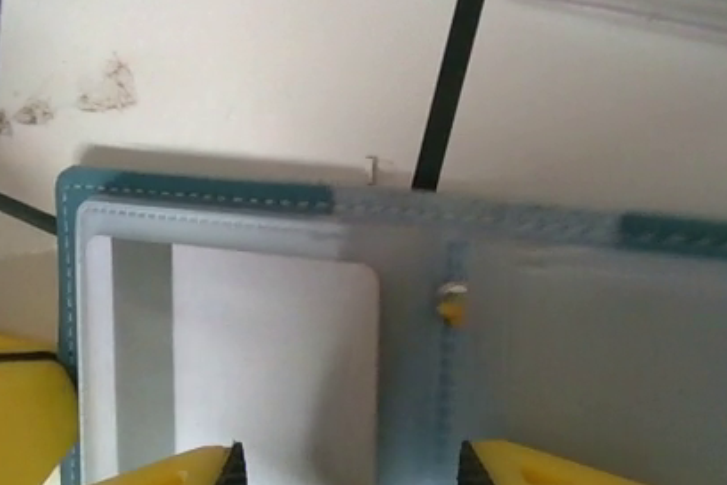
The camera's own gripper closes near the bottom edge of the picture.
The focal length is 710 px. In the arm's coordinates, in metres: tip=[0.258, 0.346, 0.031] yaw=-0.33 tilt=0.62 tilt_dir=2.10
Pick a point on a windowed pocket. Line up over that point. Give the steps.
Windowed pocket: pixel (248, 341)
Going straight down, the gripper lands at: (395, 444)
Error right in the image ~ -0.025 m
Error up in the image ~ 0.014 m
Image right, in the arm's axes = (cos(yaw), sin(yaw)) = (cos(-0.33), sin(-0.33)) = (0.946, -0.324)
Image up, in the arm's axes = (-sin(yaw), cos(yaw)) = (0.324, 0.946)
Move = error right * image right + error up * image up = -0.025 * (0.946, -0.324) + 0.014 * (0.324, 0.946) = (-0.019, 0.021) m
New position = tip + move = (0.258, 0.346) + (-0.019, 0.021) = (0.239, 0.367) m
Distance to move = sqrt((-0.019)**2 + 0.021**2) = 0.028 m
Lined up to begin with (within 0.02 m)? 0.028 >= 0.02, so no
